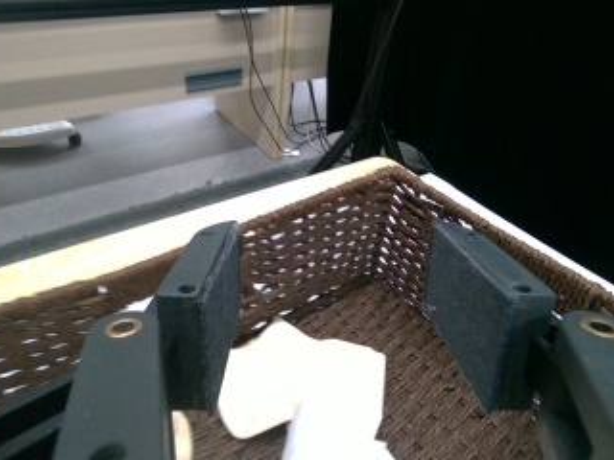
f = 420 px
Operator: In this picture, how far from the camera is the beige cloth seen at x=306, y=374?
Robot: 29.5cm
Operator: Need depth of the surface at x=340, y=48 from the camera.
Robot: 141.2cm
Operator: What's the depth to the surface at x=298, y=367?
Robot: 30.2cm
